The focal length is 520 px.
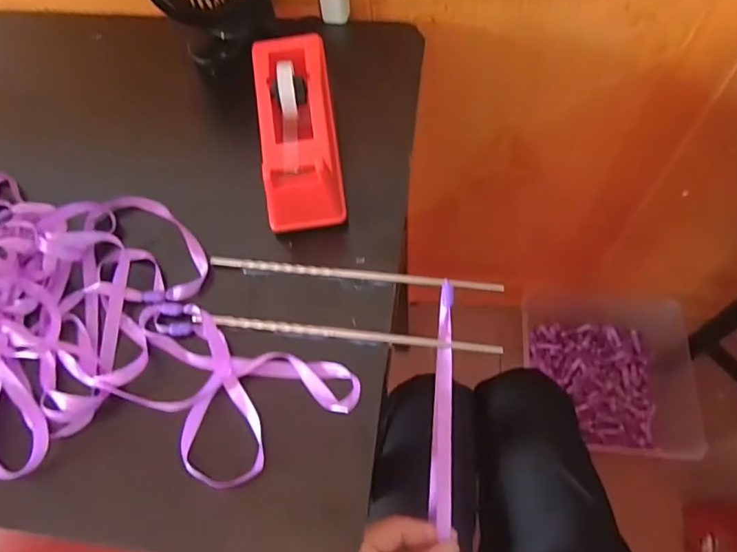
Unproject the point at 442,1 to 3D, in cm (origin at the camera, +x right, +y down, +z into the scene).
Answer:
(7.8, -28.9, 54.4)

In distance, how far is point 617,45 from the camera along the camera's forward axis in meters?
0.578

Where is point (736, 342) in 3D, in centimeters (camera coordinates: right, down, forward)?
(84.2, 15.2, 118.2)

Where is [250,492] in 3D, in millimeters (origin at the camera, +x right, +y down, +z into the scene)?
(-74, 137, 328)

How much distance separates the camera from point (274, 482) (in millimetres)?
329

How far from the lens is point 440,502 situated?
36.6cm

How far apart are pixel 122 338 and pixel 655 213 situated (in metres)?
0.814

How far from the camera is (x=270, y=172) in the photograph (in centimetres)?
36.5

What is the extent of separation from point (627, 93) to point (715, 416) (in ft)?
2.587

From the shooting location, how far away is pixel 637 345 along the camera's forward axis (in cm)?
111.3

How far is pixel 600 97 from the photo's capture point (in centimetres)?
63.7

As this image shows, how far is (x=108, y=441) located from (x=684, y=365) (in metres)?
0.970

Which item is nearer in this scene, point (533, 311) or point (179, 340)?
point (179, 340)

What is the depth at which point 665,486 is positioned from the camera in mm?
926

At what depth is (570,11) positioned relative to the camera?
1.825ft

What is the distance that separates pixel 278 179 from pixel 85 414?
0.689 ft

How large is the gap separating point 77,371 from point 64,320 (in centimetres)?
4.9

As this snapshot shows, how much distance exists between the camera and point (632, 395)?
104.6 cm

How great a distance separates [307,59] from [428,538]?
1.227ft

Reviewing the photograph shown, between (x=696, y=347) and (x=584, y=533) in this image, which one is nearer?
(x=584, y=533)

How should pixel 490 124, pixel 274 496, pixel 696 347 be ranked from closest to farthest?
pixel 274 496
pixel 490 124
pixel 696 347

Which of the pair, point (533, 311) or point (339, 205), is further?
point (533, 311)

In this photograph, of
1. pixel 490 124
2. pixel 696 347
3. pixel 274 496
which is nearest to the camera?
pixel 274 496
